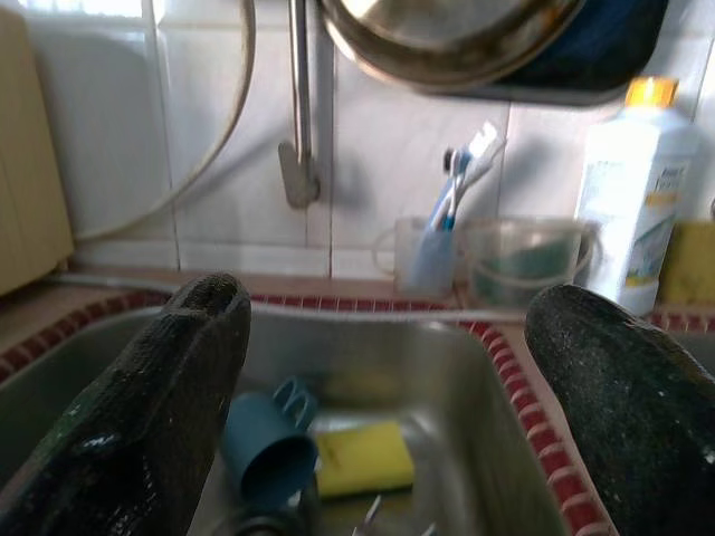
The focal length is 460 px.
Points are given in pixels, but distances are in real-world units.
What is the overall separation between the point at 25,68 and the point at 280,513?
503mm

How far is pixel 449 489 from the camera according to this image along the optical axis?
42.0 cm

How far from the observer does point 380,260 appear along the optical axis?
0.540 meters

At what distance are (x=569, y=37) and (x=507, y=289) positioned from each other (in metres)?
0.238

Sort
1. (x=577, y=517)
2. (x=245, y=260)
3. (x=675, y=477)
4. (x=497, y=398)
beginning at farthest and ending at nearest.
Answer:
(x=245, y=260), (x=497, y=398), (x=577, y=517), (x=675, y=477)

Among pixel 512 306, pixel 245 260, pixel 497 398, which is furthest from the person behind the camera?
pixel 245 260

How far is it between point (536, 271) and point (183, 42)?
17.20 inches

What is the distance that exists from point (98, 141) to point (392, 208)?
34.9 centimetres

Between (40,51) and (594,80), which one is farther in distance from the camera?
(40,51)

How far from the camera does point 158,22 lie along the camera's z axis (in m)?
0.479

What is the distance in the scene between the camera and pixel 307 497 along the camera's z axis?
16.94 inches

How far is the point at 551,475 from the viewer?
10.30 inches

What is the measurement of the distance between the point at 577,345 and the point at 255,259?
499 mm

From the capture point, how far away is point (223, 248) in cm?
55.0

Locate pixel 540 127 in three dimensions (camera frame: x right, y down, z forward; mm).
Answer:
(198, -150, 483)

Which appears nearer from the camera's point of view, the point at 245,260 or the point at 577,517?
the point at 577,517

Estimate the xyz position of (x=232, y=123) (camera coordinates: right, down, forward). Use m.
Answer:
(-0.126, -0.144, 0.452)

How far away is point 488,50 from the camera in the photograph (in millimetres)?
406

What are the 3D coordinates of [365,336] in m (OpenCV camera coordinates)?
(0.009, 0.074, 0.470)

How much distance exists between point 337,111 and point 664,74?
1.122ft

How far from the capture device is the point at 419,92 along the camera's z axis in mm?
478

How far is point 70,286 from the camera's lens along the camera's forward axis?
497 mm

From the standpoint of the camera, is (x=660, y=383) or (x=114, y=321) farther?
(x=114, y=321)
